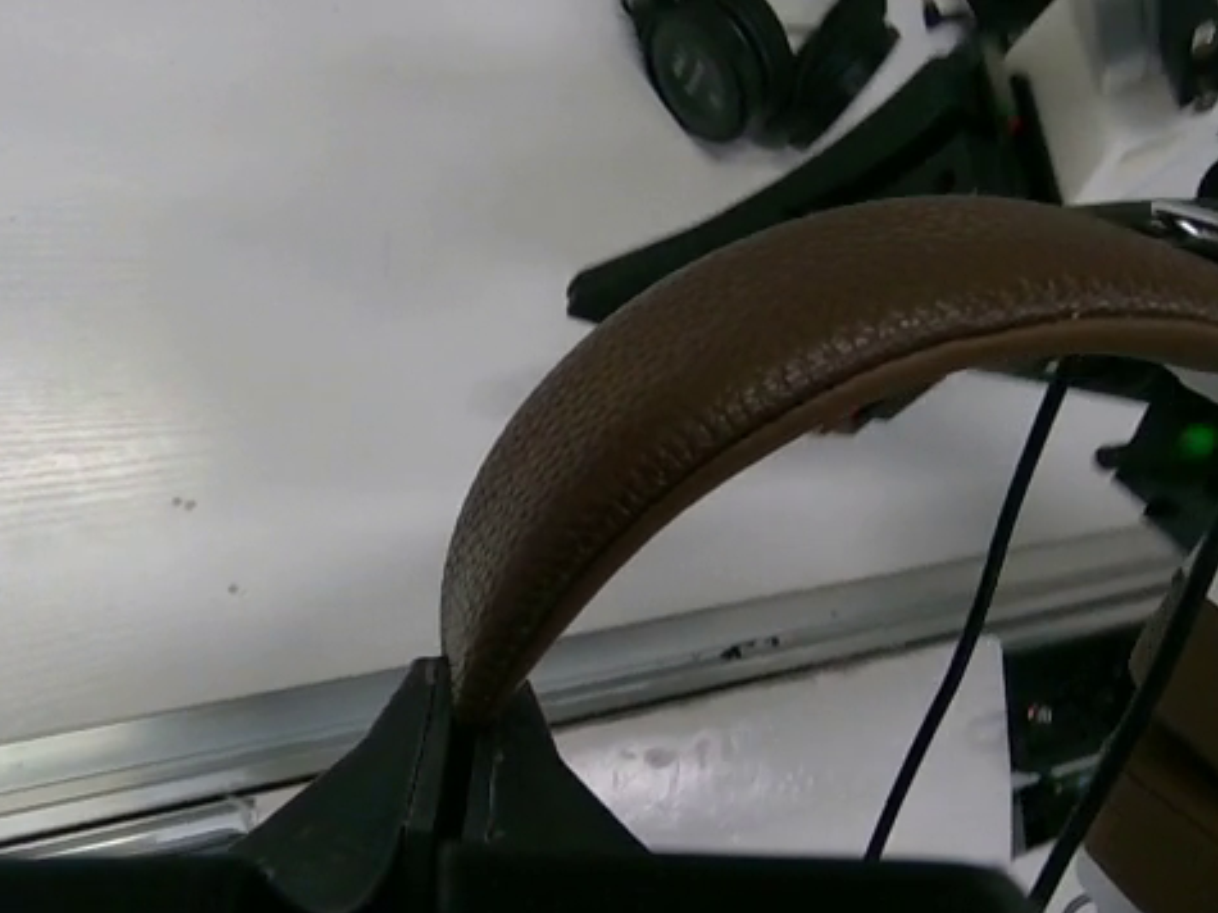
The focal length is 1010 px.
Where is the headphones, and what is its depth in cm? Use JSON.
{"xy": [729, 78], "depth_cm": 43.7}
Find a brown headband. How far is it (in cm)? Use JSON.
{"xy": [837, 311], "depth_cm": 9.7}
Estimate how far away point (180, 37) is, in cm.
40.7
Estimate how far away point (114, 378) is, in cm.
40.1
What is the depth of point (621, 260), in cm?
30.5
